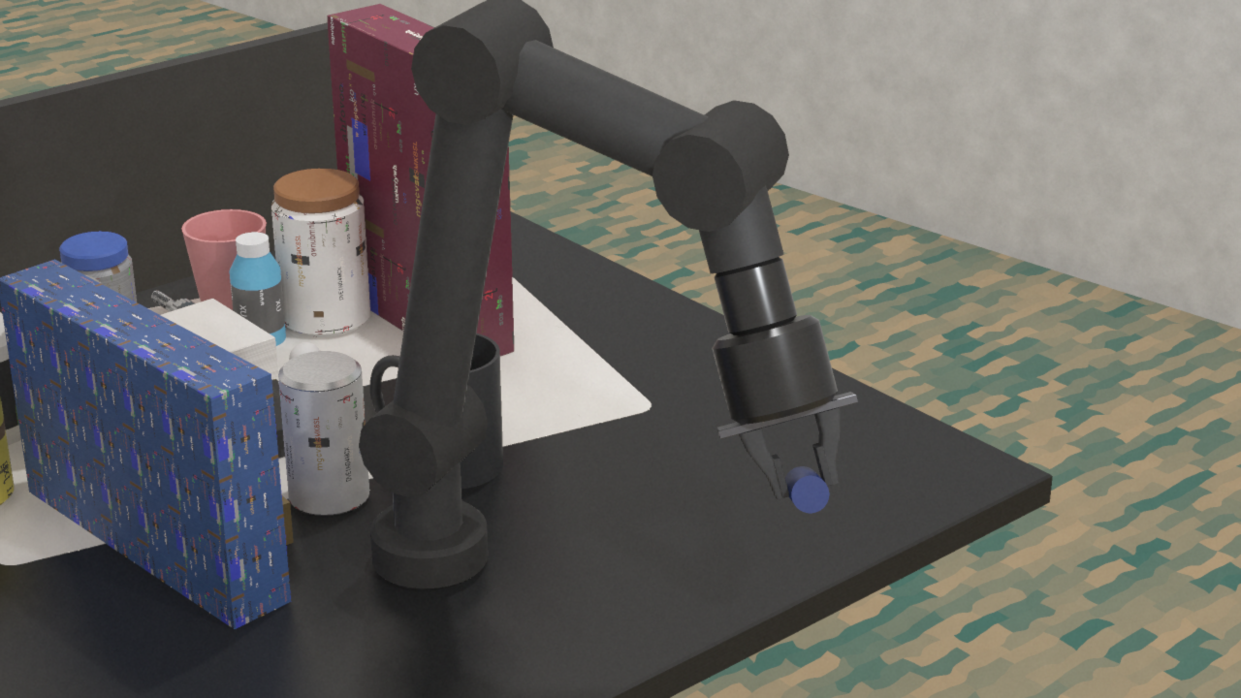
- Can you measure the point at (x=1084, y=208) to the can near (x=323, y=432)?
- 8.5 ft.
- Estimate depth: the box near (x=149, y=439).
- 5.1 ft.
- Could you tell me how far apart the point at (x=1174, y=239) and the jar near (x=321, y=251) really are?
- 7.7 ft.
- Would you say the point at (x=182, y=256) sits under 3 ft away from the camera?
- No.
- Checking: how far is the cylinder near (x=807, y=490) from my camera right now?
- 4.6 ft.
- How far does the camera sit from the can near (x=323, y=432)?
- 5.4 ft.
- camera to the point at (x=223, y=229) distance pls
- 6.7 ft.
